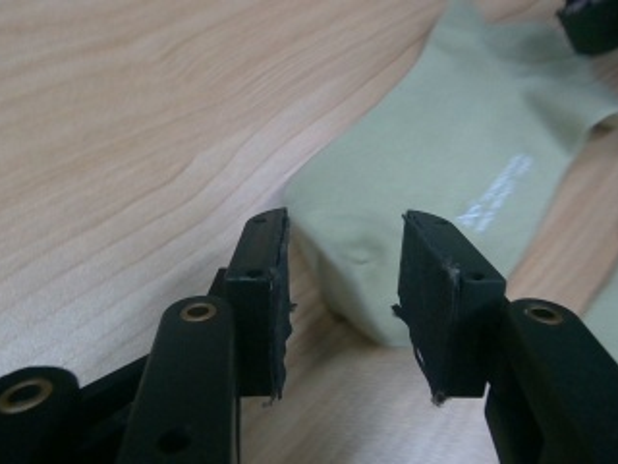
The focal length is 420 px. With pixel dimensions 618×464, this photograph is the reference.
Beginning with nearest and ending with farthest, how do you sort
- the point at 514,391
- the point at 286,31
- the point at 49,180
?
the point at 514,391 → the point at 49,180 → the point at 286,31

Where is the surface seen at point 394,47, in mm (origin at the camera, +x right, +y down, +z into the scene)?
(40, -87, 197)

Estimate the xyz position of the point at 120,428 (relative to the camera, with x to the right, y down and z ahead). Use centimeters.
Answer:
(-2.8, 3.0, 6.3)

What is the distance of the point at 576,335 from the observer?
0.213ft

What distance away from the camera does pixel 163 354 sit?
0.06 metres

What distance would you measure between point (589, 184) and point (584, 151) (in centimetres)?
1.8

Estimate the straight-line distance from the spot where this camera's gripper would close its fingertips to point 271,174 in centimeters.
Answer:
5.3

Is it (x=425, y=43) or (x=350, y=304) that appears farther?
(x=425, y=43)

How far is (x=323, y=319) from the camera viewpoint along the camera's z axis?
130 mm

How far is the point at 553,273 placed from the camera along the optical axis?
0.15m

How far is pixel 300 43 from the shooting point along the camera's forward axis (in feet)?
0.61

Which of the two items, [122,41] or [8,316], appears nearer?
[8,316]

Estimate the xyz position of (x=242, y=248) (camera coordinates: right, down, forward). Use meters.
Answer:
(-0.014, 0.003, 0.086)

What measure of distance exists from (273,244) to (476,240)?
95 millimetres

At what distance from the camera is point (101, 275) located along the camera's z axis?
0.13m

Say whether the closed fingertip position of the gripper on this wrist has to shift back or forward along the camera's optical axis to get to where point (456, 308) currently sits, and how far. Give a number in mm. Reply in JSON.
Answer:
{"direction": "back", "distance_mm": 39}

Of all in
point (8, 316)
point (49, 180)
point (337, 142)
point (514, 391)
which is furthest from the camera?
point (337, 142)

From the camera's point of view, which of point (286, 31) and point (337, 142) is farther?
point (286, 31)

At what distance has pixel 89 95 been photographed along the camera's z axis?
156 millimetres

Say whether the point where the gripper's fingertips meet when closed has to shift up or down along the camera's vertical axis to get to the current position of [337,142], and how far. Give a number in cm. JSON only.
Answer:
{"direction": "up", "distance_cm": 4.3}

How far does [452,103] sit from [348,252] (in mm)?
96

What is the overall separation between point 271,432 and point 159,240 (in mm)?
67

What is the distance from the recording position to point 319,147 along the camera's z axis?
16.2 centimetres

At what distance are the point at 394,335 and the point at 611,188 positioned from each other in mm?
123

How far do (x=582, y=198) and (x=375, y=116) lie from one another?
0.09m

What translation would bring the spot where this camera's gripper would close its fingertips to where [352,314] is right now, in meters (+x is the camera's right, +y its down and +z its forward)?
(0.004, 0.018, 0.016)

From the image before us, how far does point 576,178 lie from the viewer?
17.5 cm
